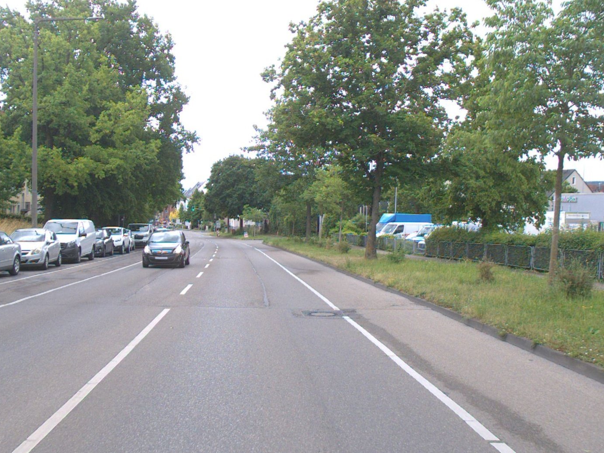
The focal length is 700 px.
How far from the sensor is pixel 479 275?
17.3 m

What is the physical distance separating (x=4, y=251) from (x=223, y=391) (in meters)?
16.8

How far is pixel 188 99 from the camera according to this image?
2708 inches

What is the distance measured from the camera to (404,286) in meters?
17.5

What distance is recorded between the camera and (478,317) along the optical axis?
1215 centimetres

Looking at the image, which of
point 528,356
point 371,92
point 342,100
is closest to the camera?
point 528,356

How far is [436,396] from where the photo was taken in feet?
22.3

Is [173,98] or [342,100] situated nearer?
[342,100]

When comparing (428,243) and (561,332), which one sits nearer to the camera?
(561,332)

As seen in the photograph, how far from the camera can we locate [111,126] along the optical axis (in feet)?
157

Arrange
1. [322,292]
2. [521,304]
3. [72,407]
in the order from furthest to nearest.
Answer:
[322,292], [521,304], [72,407]

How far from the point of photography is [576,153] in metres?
12.8

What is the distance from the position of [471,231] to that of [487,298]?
25236mm

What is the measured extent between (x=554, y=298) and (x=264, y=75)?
19565mm

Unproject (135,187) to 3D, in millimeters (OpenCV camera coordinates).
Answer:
(-13790, -3112, 57713)

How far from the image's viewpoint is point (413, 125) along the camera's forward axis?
87.9 ft

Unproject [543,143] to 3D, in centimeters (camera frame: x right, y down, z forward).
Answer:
(475, -156, 1408)

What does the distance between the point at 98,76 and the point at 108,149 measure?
8.34 metres

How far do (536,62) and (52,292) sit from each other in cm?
1161

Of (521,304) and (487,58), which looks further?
(487,58)

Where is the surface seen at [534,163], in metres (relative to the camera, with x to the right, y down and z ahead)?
(10.98, -2.85, 33.76)

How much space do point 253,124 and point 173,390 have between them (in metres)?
51.4

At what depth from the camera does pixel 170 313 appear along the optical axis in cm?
1299
